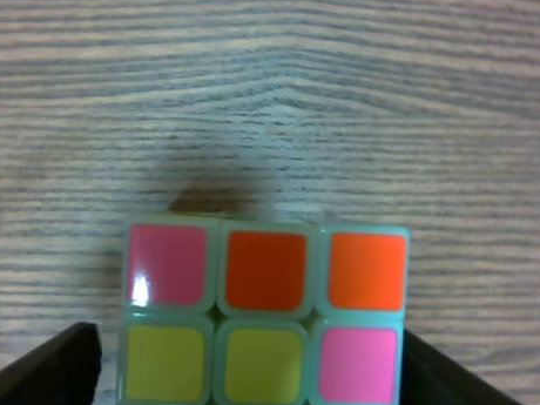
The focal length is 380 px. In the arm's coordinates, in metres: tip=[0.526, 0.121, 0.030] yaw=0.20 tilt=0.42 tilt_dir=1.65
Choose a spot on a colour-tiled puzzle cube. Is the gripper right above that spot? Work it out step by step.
Colour-tiled puzzle cube: at (267, 312)
Spot straight below the gripper: (229, 344)
Error right in the image ≈ 0.006 m
Error up in the image ≈ 0.015 m
Image right, in the arm's axes = (cos(yaw), sin(yaw)) = (cos(0.20), sin(0.20)) = (0.980, 0.199)
Image up, in the arm's axes = (-sin(yaw), cos(yaw)) = (-0.199, 0.980)
Move = error right × image right + error up × image up = 0.006 × (0.980, 0.199) + 0.015 × (-0.199, 0.980) = (0.003, 0.016) m
New position = tip + move = (0.526, 0.121) + (0.003, 0.016) = (0.529, 0.137) m
Distance to move = √(0.003² + 0.016²) = 0.016 m
Lined up (within 0.02 m)? 0.016 < 0.02, so yes
